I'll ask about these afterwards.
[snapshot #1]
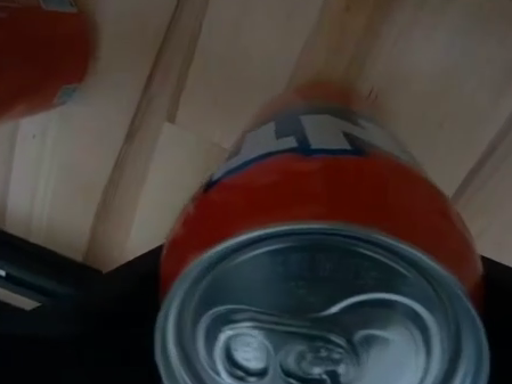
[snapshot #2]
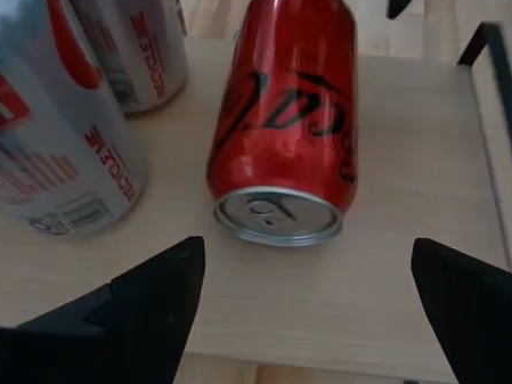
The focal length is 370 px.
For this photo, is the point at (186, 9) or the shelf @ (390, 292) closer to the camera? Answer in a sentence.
Checking the point at (186, 9) against the shelf @ (390, 292), the one with less depth is the shelf @ (390, 292).

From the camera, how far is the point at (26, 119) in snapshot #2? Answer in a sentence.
Along the camera's viewing axis, the point at (26, 119) in snapshot #2 is 114 millimeters out.

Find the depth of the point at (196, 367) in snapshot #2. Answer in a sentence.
Measured from the camera, the point at (196, 367) in snapshot #2 is 294 millimeters away.

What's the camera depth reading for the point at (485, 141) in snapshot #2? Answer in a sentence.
The point at (485, 141) in snapshot #2 has a depth from the camera of 214 millimeters.

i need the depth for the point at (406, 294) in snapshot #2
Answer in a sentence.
Measured from the camera, the point at (406, 294) in snapshot #2 is 175 millimeters away.

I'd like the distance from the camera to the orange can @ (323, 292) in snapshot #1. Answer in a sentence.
The range from the camera to the orange can @ (323, 292) in snapshot #1 is 68 millimeters.

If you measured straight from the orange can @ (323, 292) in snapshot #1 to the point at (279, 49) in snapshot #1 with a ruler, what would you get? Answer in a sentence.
The direct distance between the orange can @ (323, 292) in snapshot #1 and the point at (279, 49) in snapshot #1 works out to 121 millimeters.

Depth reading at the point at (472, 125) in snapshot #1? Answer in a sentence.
From the lens, the point at (472, 125) in snapshot #1 is about 158 millimeters away.

